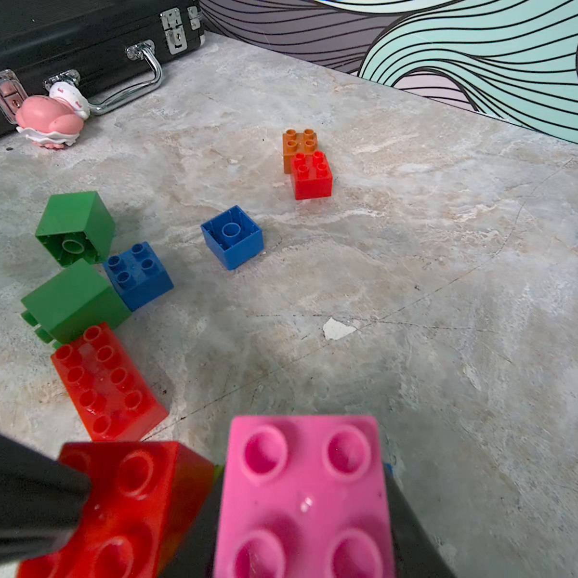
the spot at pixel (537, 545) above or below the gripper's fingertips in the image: Below.
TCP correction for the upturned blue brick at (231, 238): 48 millimetres left, 13 millimetres up.
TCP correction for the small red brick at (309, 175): 8 millimetres right, 43 millimetres up.
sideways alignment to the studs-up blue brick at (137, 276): 106 millimetres left.
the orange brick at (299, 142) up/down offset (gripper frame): 64 millimetres up.
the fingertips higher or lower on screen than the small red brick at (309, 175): Lower.
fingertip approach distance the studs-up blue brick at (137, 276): 129 millimetres.
